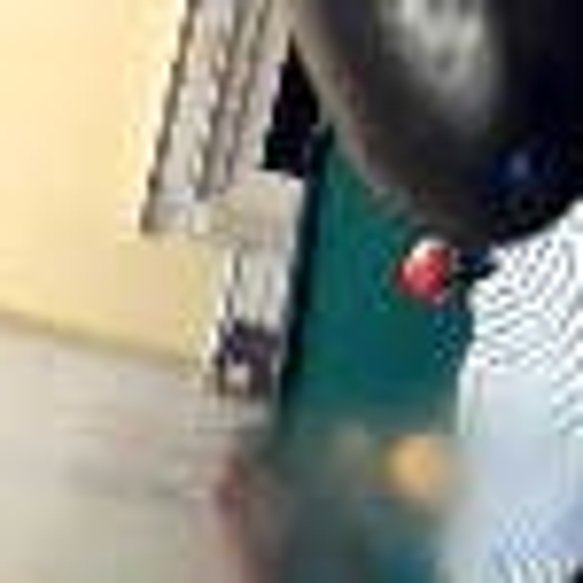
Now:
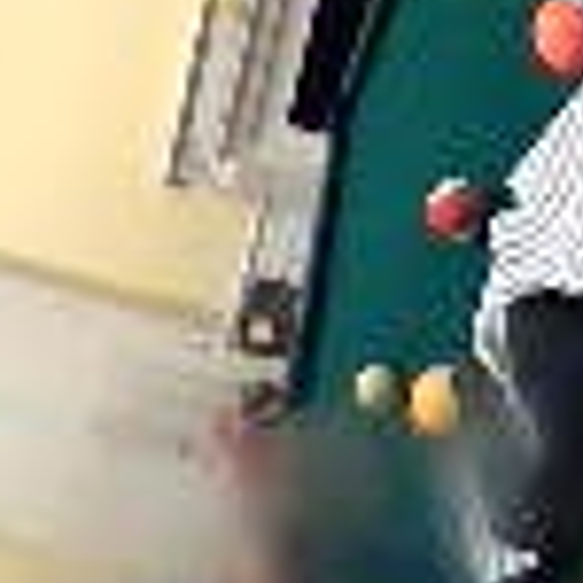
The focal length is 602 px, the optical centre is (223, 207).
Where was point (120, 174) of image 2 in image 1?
[94, 221]
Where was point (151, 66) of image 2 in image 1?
[123, 117]
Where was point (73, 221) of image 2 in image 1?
[47, 268]
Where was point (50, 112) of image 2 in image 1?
[22, 158]
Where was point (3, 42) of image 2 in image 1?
out of view
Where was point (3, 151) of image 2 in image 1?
out of view
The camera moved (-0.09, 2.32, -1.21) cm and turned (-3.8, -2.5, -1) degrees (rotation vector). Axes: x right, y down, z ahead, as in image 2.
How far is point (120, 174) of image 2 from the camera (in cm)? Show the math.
In image 1: (94, 221)
Lens distortion: small
Corrected for the turn = (94, 221) rotated by (3.8, 2.5, 1) degrees = (121, 179)
Shift in y = 179 − 174 = 5 px, too small to triangulate
Estimated depth ≈ 339.6 cm
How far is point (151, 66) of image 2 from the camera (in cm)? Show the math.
In image 1: (123, 117)
Lens distortion: small
Corrected for the turn = (123, 117) rotated by (3.8, 2.5, 1) degrees = (151, 75)
Shift in y = 75 − 66 = 9 px, too small to triangulate
Estimated depth ≈ 327.0 cm
